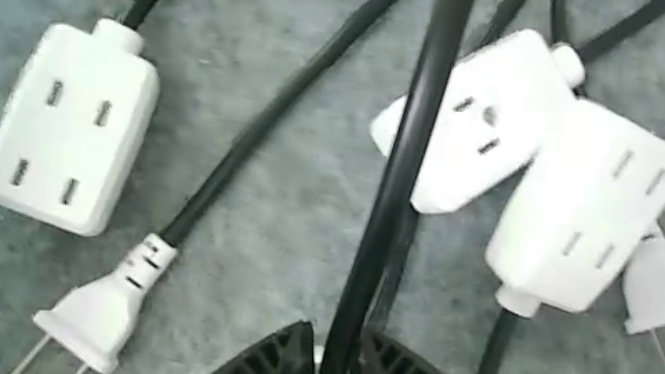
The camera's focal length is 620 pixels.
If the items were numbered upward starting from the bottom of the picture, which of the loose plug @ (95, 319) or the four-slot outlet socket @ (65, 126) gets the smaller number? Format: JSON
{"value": "the loose plug"}

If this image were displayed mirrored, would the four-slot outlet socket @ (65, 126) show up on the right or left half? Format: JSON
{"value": "right"}

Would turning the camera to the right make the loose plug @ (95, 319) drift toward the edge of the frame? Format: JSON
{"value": "yes"}

